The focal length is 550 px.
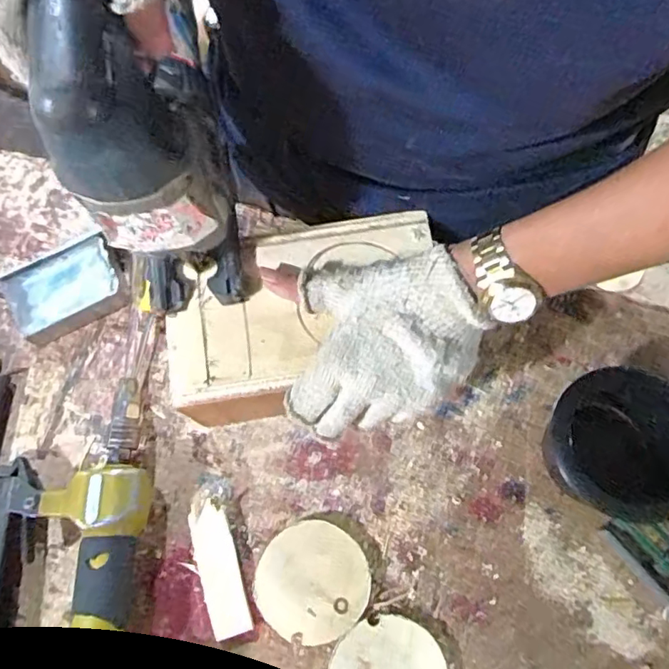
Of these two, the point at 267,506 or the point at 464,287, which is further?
the point at 267,506

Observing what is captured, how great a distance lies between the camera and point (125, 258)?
49.8 centimetres

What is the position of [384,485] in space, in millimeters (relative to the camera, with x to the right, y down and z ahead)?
(39, 117, 430)

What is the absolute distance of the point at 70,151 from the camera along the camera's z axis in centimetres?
23.2

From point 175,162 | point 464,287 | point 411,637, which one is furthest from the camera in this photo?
point 411,637

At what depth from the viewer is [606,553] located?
0.40 m

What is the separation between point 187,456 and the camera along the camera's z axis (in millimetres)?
443

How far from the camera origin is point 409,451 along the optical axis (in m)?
0.44

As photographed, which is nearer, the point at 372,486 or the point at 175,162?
the point at 175,162

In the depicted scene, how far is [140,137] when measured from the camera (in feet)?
0.80

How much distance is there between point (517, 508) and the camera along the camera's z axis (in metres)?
0.42

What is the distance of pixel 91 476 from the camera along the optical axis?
15.59 inches

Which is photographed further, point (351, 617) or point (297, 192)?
point (297, 192)

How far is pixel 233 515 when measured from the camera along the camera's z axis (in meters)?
0.43

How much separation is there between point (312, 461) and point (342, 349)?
13.5cm

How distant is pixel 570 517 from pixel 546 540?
25 millimetres

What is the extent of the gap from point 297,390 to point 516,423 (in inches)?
7.54

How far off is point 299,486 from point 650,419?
0.26 metres

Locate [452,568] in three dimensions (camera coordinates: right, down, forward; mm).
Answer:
(87, 172, 408)

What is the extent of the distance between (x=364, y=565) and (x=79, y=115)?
336mm

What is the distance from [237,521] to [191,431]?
0.265 ft

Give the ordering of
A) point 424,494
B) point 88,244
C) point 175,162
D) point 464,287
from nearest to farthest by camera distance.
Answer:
point 175,162, point 464,287, point 424,494, point 88,244

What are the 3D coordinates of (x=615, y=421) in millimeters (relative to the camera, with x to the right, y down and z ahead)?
(191, 59, 377)
